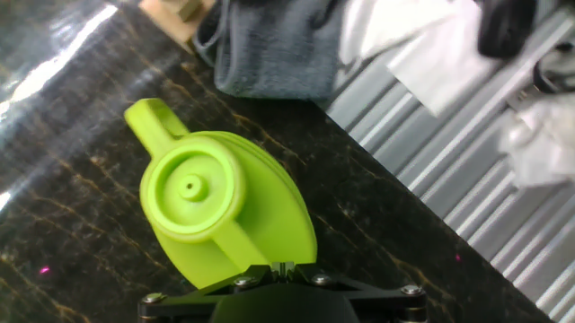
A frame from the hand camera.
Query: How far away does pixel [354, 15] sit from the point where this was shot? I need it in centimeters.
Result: Maybe 46.6 centimeters.
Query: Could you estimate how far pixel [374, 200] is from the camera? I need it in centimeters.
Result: That's 48.1 centimeters.
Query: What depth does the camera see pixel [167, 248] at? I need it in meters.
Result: Roughly 0.326 meters from the viewpoint.
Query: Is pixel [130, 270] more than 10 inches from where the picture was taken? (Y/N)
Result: Y
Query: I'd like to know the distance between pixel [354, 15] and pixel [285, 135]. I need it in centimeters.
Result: Close to 15.9 centimeters.
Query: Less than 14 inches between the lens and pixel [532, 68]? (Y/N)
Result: N
